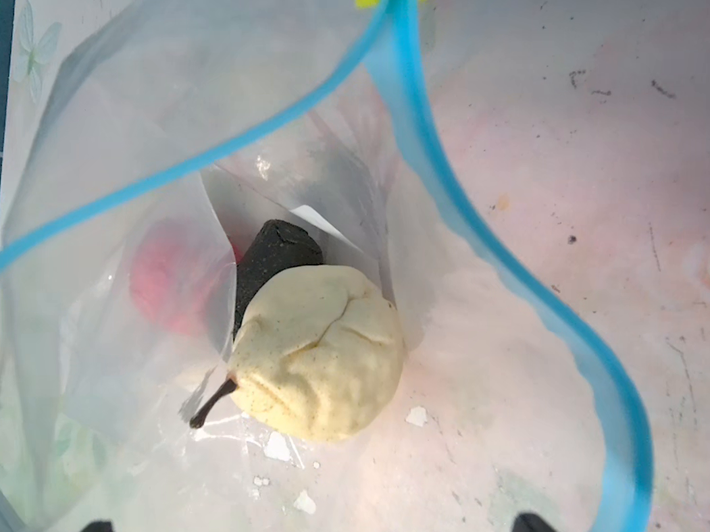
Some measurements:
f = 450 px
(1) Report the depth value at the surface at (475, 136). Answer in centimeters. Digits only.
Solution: 22.4
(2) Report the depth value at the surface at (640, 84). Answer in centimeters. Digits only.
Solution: 19.3
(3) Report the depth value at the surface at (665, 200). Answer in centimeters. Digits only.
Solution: 18.8
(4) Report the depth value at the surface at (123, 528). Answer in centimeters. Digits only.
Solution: 36.3
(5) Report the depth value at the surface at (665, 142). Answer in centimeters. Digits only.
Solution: 18.8
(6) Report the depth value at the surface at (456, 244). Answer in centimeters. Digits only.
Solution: 22.7
